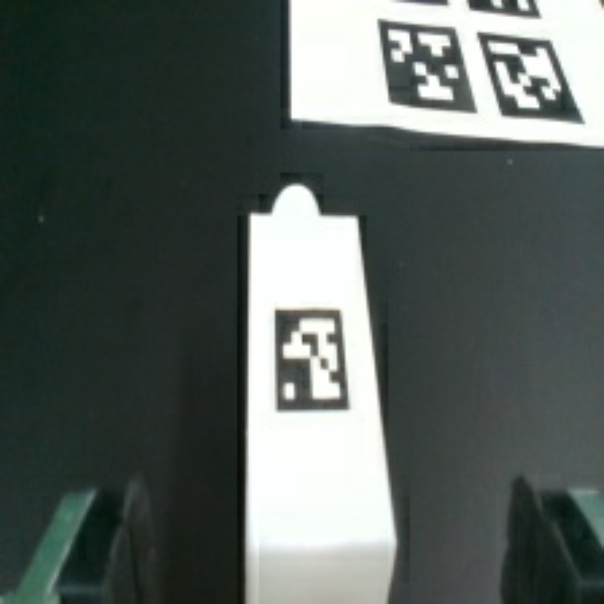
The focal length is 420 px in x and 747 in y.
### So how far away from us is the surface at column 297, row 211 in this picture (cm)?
Estimated at 15.8 cm.

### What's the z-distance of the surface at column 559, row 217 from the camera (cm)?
Depth: 20.2 cm.

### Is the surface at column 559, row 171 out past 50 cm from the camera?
no

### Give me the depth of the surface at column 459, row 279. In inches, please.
7.2 in from the camera.

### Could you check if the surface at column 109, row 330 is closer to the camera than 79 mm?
no

